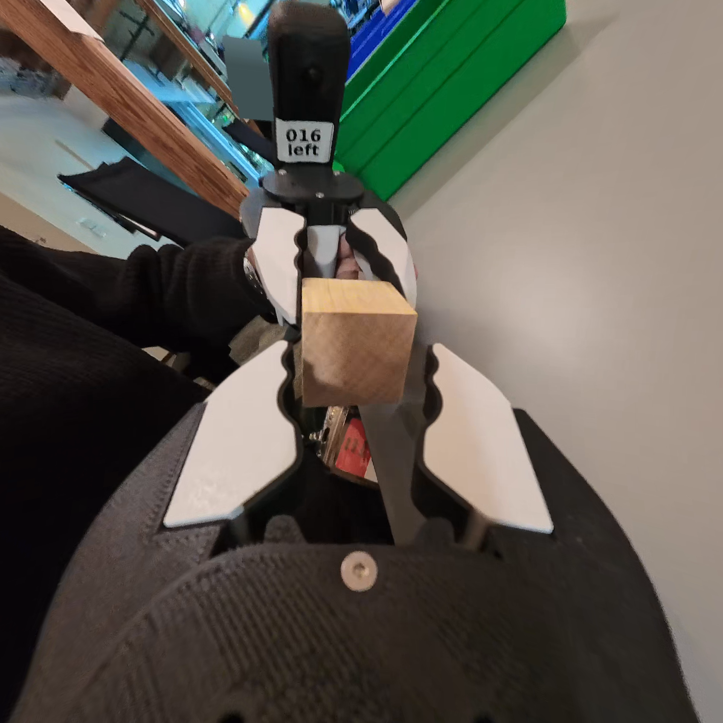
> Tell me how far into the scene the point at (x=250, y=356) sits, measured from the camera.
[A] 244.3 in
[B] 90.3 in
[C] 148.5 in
B
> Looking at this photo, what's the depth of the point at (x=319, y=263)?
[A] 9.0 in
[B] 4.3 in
A
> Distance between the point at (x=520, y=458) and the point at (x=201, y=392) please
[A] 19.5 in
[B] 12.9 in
B
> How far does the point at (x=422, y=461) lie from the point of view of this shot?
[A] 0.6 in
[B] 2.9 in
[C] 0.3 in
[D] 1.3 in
B
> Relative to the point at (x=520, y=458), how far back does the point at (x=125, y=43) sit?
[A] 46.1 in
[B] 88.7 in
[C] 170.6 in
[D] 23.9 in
C
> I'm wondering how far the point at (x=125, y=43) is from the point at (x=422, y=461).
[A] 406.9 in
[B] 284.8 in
B
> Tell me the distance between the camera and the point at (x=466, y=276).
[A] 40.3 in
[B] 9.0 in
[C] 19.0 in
B
